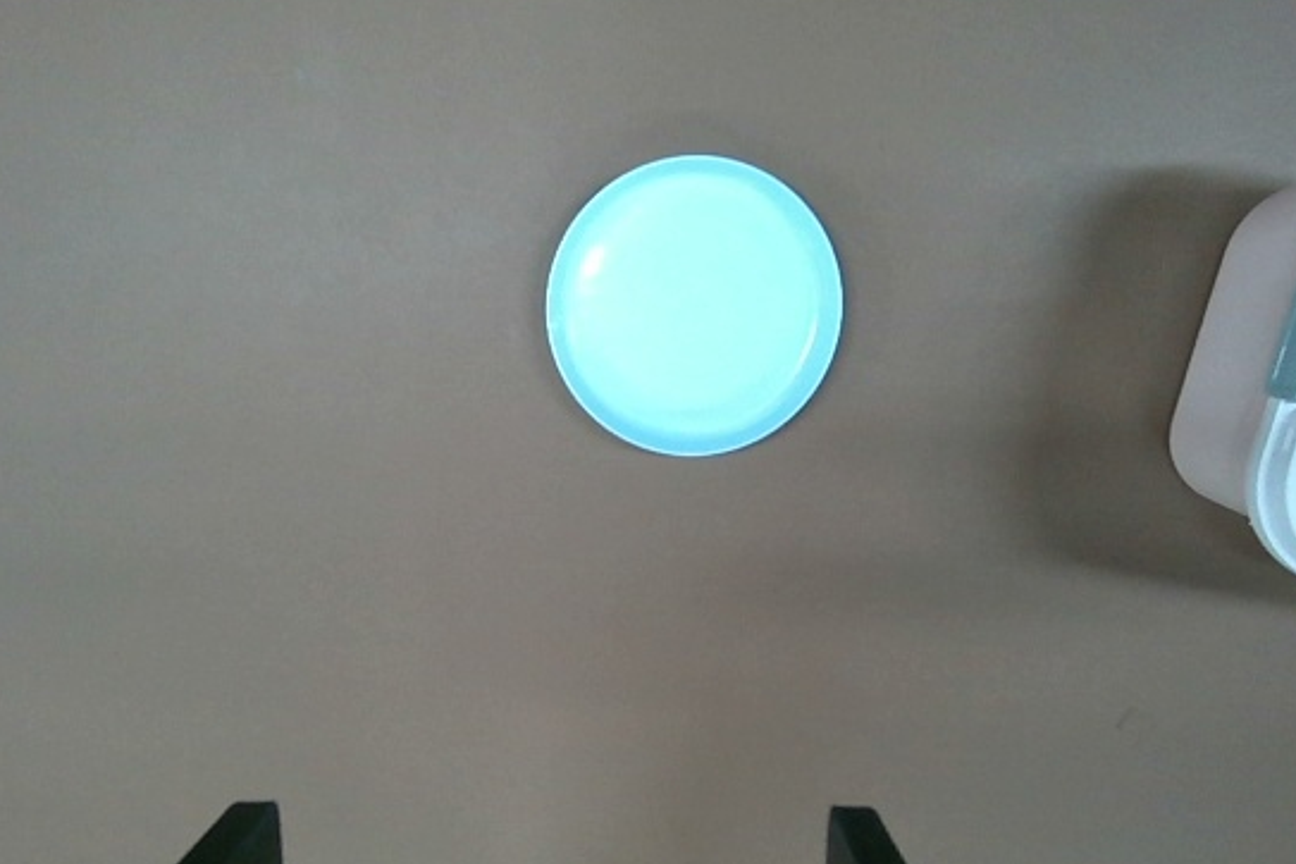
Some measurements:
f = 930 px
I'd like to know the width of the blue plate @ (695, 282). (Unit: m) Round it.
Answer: 0.19 m
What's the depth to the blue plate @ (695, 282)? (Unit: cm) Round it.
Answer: The camera is 59 cm from the blue plate @ (695, 282).
